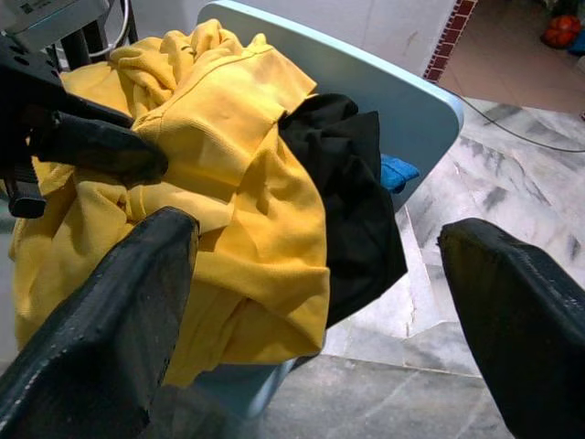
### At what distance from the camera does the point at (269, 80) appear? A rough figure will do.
~36cm

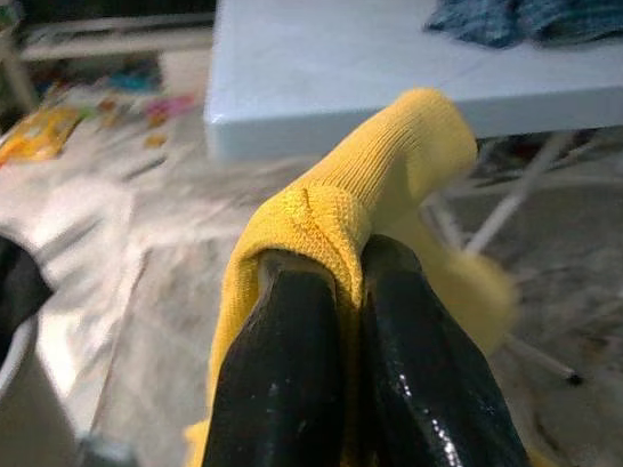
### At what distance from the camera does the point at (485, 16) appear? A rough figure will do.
~54cm

